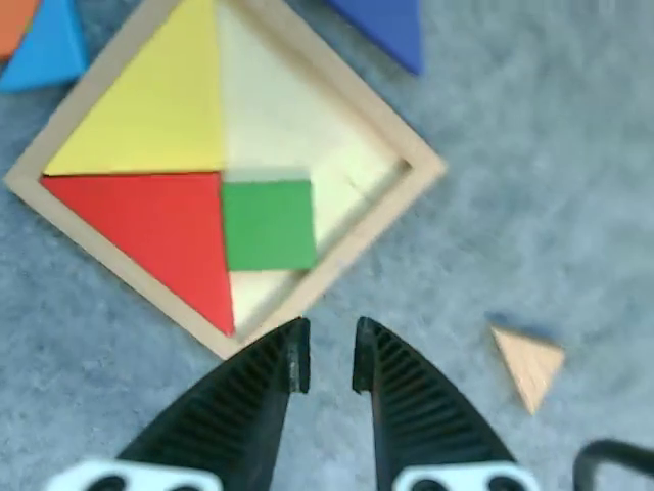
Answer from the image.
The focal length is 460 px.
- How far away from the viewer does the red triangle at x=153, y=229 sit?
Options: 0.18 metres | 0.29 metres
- 0.18 metres
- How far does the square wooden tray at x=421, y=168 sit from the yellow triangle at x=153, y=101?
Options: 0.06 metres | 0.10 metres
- 0.10 metres
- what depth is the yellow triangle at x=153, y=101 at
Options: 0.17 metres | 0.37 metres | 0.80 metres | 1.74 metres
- 0.17 metres
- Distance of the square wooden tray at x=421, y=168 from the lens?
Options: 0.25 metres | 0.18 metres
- 0.18 metres
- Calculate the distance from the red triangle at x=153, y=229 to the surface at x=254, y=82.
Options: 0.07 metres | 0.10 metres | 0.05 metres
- 0.07 metres
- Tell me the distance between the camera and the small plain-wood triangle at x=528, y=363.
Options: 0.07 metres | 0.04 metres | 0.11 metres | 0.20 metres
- 0.20 metres
